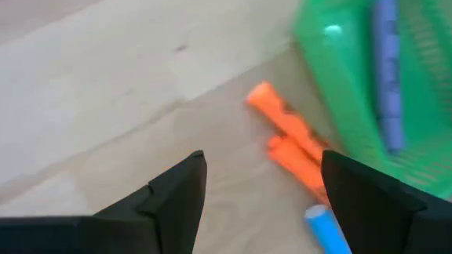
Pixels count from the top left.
1. To close up the packing gap between the gripper and the purple marker located at <386, 37>, which direction should the purple marker located at <386, 37> be pushed, as seen from the camera, right or left?
left
2. If the light blue marker located at <319, 218> gets towed away from the middle of the image, which side goes last, right or left?
left
3. Would sliding the orange marker located at <286, 153> a little rightward in the image bring it nearer to the purple marker located at <386, 37>?
yes
4. If you read the photo like a line of English text, does the light blue marker located at <319, 218> come after or before the middle?
after
5. If you convert top-origin pixel y to y-up coordinates using y' = height - y, which has the smaller y', the orange marker located at <286, 153> or the light blue marker located at <319, 218>?
the light blue marker
